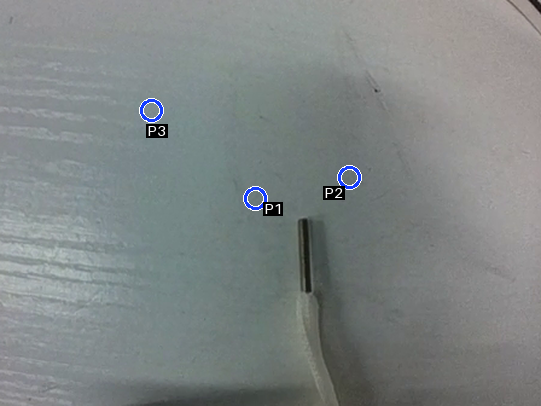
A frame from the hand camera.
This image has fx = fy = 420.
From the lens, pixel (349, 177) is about 0.104 meters away.
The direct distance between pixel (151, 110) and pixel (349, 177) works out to 0.051 meters.
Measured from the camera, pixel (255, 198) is 0.098 meters away.
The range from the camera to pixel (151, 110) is 0.093 meters.
